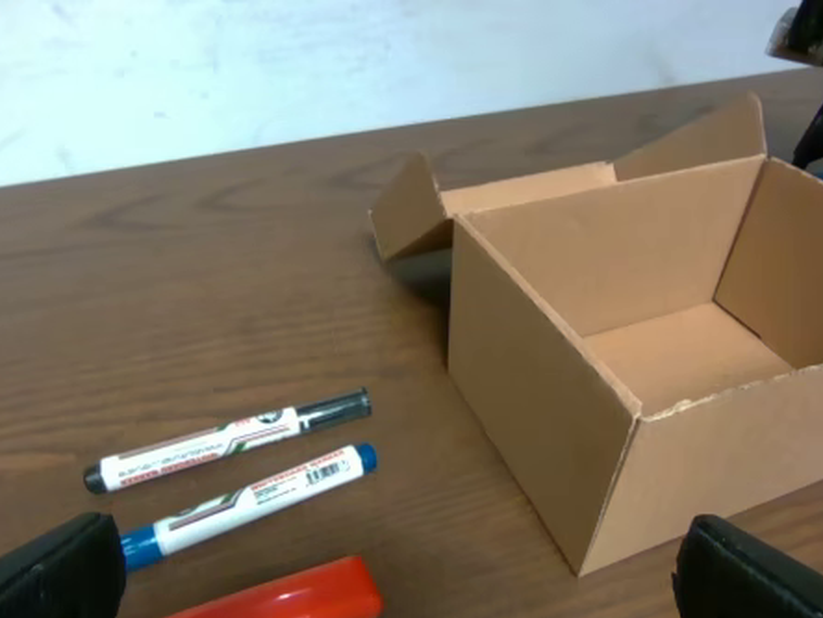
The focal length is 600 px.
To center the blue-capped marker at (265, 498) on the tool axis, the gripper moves 5.7 centimetres to the left and 11.0 centimetres down.
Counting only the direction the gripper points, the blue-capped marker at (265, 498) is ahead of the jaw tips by 13.7 centimetres.
